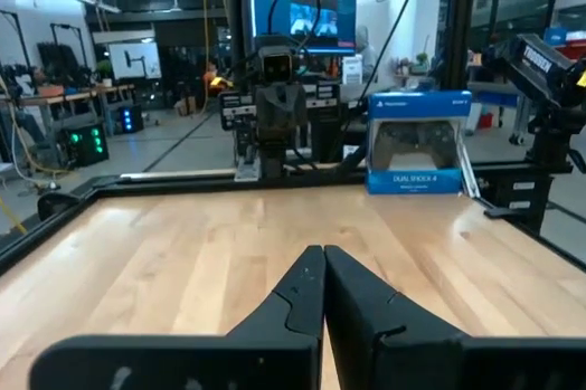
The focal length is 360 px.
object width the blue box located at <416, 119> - 17 cm
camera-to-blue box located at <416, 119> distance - 64 cm
